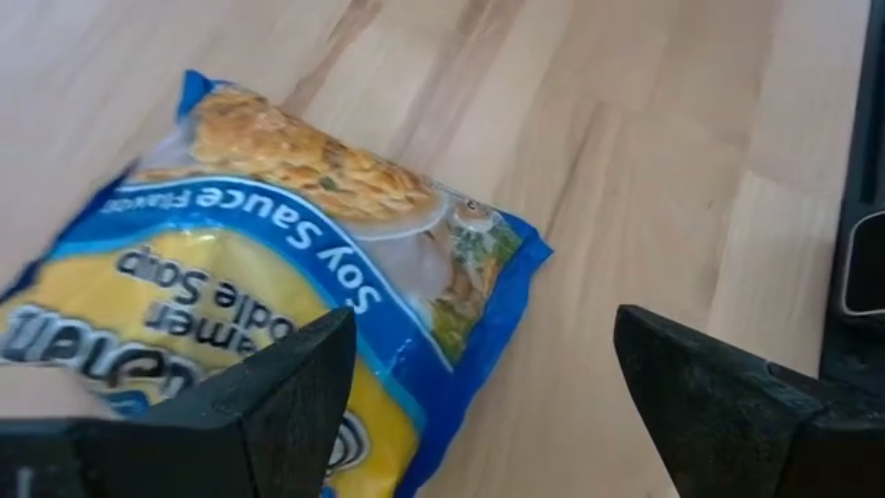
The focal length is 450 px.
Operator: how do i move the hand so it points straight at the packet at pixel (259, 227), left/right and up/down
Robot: To face the packet at pixel (259, 227) head-on, the hand should translate 2.3 inches left and 0.9 inches up.
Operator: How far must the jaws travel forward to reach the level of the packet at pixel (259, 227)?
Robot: Only counting the approach direction, the packet at pixel (259, 227) is forward of the fingertip plane by 0.5 inches.
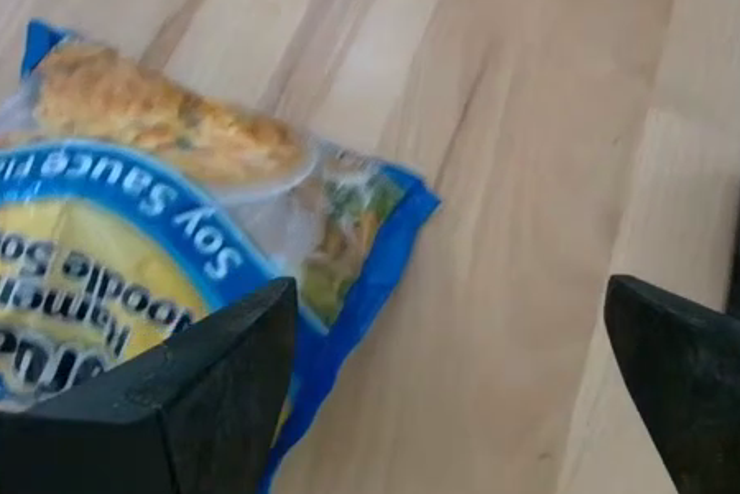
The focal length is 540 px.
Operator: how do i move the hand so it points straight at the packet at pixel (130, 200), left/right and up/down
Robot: To face the packet at pixel (130, 200) head-on, the hand should translate 3.1 inches left and 0.5 inches up.
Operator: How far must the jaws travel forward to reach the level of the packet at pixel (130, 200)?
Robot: Only counting the approach direction, the packet at pixel (130, 200) is forward of the fingertip plane by 1.1 inches.
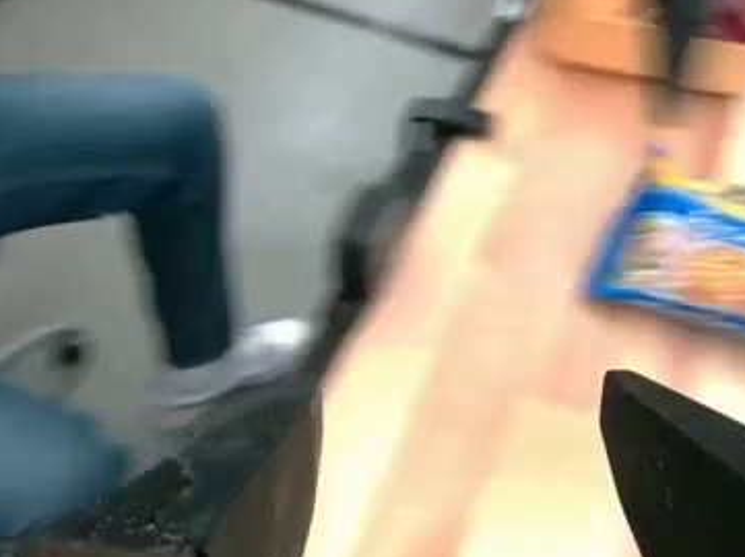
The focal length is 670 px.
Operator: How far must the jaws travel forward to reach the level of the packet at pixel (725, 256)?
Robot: Only counting the approach direction, the packet at pixel (725, 256) is forward of the fingertip plane by 10.2 inches.
